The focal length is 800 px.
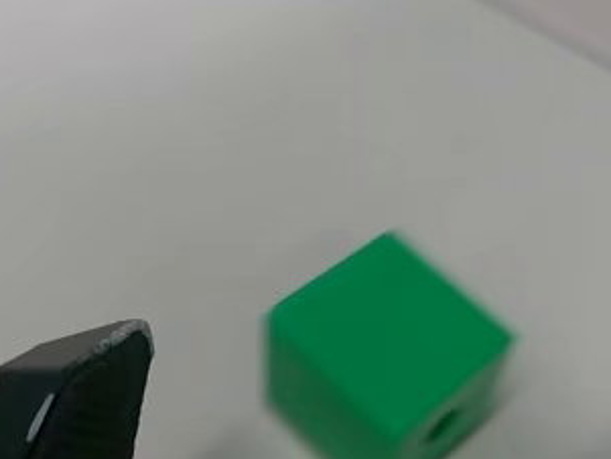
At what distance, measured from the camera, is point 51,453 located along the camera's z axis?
0.222 ft

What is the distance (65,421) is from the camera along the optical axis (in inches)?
2.80

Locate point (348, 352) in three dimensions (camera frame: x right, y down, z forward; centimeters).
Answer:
(0.7, 2.0, 12.6)

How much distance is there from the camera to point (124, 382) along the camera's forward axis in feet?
0.303

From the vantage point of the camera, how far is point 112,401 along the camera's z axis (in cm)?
8.6

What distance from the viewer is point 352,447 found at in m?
0.130

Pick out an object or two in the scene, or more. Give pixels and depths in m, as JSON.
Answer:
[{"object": "green block", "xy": [388, 366], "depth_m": 0.125}]

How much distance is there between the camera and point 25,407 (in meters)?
0.069

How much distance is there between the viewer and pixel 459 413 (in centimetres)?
13.4

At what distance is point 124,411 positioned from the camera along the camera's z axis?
92mm
